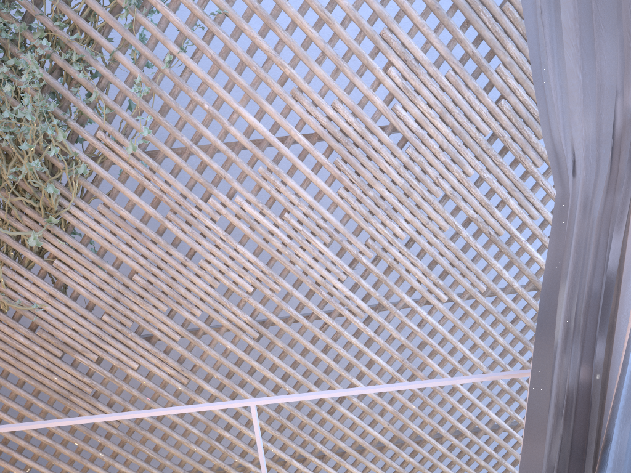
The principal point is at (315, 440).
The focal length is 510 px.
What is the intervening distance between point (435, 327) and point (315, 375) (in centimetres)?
147

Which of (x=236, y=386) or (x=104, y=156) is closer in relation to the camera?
(x=104, y=156)

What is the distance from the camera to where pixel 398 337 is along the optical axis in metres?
2.55

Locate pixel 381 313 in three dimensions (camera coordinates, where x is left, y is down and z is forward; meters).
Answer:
(-0.48, -0.93, 3.71)

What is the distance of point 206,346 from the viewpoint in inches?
96.8

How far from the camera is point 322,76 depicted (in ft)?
6.82

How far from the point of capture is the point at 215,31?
1.98m

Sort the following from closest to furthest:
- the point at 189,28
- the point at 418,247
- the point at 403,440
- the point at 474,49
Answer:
the point at 189,28, the point at 474,49, the point at 403,440, the point at 418,247

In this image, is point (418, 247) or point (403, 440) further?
point (418, 247)

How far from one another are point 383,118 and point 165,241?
186cm

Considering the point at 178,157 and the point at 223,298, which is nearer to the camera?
the point at 178,157

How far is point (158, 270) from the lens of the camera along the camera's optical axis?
2294mm

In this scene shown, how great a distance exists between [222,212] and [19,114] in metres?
0.79

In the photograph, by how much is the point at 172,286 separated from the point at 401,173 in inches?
45.3

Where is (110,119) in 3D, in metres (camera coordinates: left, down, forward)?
(0.85, -1.33, 2.10)

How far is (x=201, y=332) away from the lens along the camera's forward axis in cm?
248

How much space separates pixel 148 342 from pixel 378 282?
1.17 metres

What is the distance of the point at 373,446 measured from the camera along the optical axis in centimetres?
284

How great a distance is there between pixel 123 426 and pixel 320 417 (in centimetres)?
158

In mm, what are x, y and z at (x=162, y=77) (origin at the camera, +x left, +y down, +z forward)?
(624, -1478, 2067)

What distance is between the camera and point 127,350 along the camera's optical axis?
95.2 inches

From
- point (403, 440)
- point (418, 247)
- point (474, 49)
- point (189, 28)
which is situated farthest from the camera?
point (418, 247)

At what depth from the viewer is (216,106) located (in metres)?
2.12
